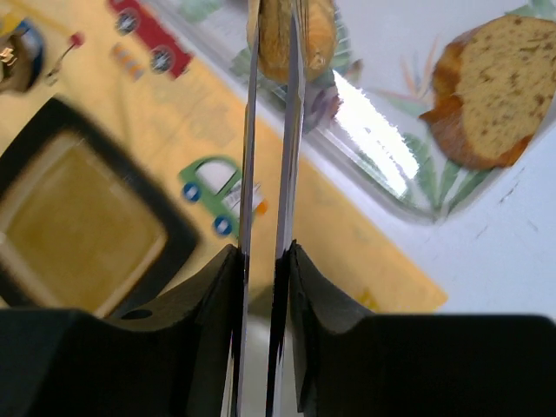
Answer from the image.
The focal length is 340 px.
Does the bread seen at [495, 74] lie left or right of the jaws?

right

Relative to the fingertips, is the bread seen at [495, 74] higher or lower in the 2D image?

higher

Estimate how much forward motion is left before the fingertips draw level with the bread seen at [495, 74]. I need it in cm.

15 centimetres

